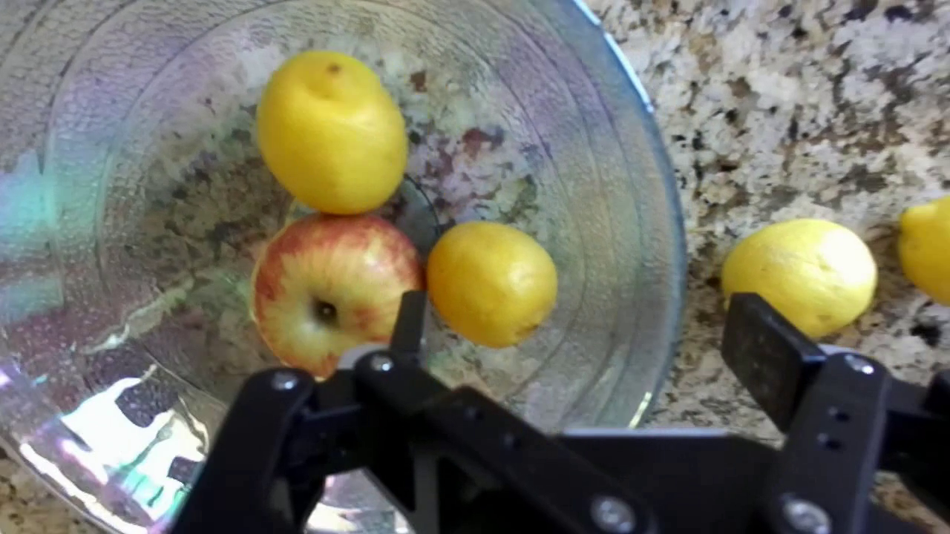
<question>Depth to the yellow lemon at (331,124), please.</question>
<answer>Roughly 21 cm.</answer>
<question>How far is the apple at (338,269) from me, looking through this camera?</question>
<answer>Approximately 23 cm.</answer>
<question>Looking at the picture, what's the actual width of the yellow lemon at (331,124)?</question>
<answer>Probably around 6 cm.</answer>
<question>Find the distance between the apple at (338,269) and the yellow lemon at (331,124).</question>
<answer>The distance is about 6 cm.</answer>
